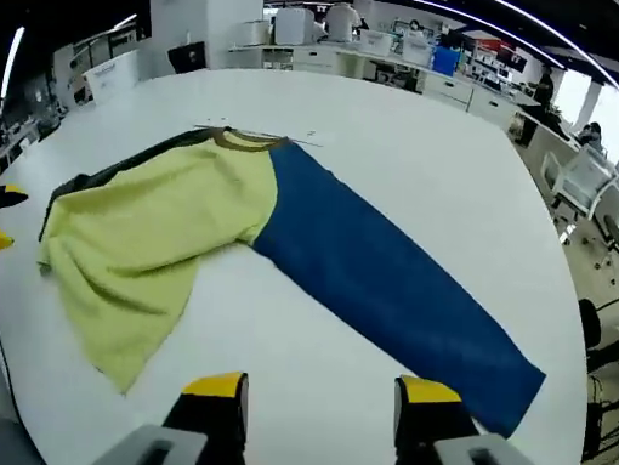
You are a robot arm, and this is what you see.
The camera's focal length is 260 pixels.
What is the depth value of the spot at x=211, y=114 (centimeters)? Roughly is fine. About 51 cm
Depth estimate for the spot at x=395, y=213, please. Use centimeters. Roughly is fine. About 29 cm
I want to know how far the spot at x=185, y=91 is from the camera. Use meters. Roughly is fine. About 0.71 m
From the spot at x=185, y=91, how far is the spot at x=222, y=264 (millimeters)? About 785 mm
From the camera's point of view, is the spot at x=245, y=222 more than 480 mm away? No
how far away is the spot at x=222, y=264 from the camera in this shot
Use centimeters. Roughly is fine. About 23 cm
